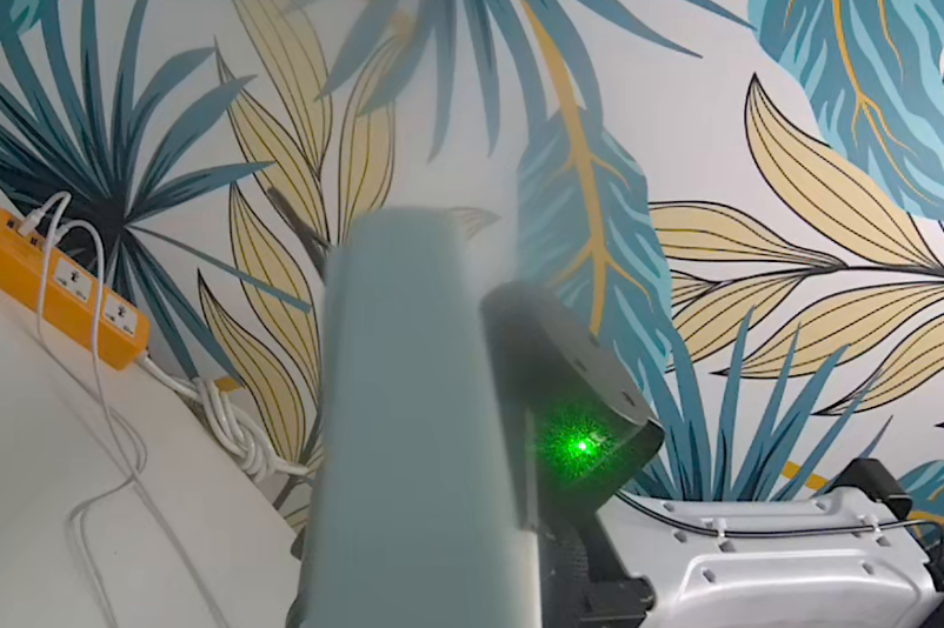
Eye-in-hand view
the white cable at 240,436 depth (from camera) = 77 cm.
